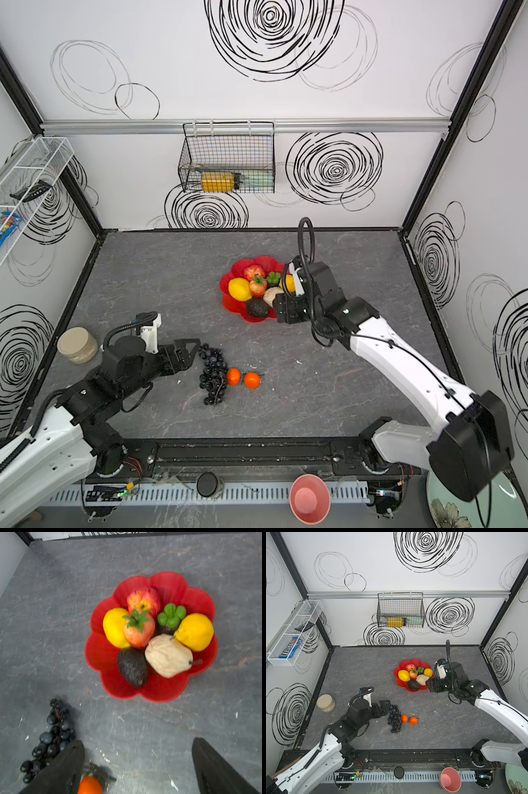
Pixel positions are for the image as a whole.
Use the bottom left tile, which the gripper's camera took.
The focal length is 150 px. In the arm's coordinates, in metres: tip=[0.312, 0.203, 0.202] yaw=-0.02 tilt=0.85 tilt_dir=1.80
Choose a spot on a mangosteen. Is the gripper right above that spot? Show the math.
Mangosteen: pixel (170, 617)
Where the gripper would land: (163, 728)
Gap right in the image ≈ 0.029 m
Gap up in the image ≈ 0.174 m
Image right, in the arm's axes = (cos(yaw), sin(yaw)) = (cos(-0.02), sin(-0.02)) = (1.000, -0.020)
Image up, in the arm's axes = (-sin(yaw), cos(yaw)) = (0.020, 1.000)
Move = gap right × image right + gap up × image up = 0.029 × (1.000, -0.020) + 0.174 × (0.020, 1.000) = (0.032, 0.173) m
New position = tip + move = (0.312, 0.203) + (0.032, 0.173) = (0.344, 0.376) m
Distance to move = √(0.032² + 0.173²) = 0.176 m
Lined up (within 0.02 m)? 0.176 ≥ 0.02, so no
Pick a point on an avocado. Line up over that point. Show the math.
Avocado: pixel (133, 666)
Where the gripper would land: (163, 728)
Gap right in the image ≈ -0.041 m
Gap up in the image ≈ 0.094 m
Image right, in the arm's axes = (cos(yaw), sin(yaw)) = (cos(-0.02), sin(-0.02)) = (1.000, -0.020)
Image up, in the arm's axes = (-sin(yaw), cos(yaw)) = (0.020, 1.000)
Move = gap right × image right + gap up × image up = -0.041 × (1.000, -0.020) + 0.094 × (0.020, 1.000) = (-0.039, 0.095) m
New position = tip + move = (0.312, 0.203) + (-0.039, 0.095) = (0.273, 0.298) m
Distance to move = √((-0.039)² + 0.095²) = 0.103 m
Already lined up (within 0.02 m)? 0.103 ≥ 0.02, so no
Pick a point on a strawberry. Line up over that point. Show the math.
Strawberry: pixel (138, 631)
Where the gripper would land: (163, 728)
Gap right in the image ≈ -0.024 m
Gap up in the image ≈ 0.141 m
Image right, in the arm's axes = (cos(yaw), sin(yaw)) = (cos(-0.02), sin(-0.02)) = (1.000, -0.020)
Image up, in the arm's axes = (-sin(yaw), cos(yaw)) = (0.020, 1.000)
Move = gap right × image right + gap up × image up = -0.024 × (1.000, -0.020) + 0.141 × (0.020, 1.000) = (-0.021, 0.141) m
New position = tip + move = (0.312, 0.203) + (-0.021, 0.141) = (0.291, 0.344) m
Distance to move = √((-0.021)² + 0.141²) = 0.143 m
Already lined up (within 0.02 m)? 0.143 ≥ 0.02, so no
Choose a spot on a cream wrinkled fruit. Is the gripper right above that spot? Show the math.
Cream wrinkled fruit: pixel (168, 655)
Where the gripper would land: (163, 728)
Gap right in the image ≈ 0.020 m
Gap up in the image ≈ 0.104 m
Image right, in the arm's axes = (cos(yaw), sin(yaw)) = (cos(-0.02), sin(-0.02)) = (1.000, -0.020)
Image up, in the arm's axes = (-sin(yaw), cos(yaw)) = (0.020, 1.000)
Move = gap right × image right + gap up × image up = 0.020 × (1.000, -0.020) + 0.104 × (0.020, 1.000) = (0.022, 0.104) m
New position = tip + move = (0.312, 0.203) + (0.022, 0.104) = (0.334, 0.307) m
Distance to move = √(0.022² + 0.104²) = 0.106 m
Lined up (within 0.02 m)? 0.106 ≥ 0.02, so no
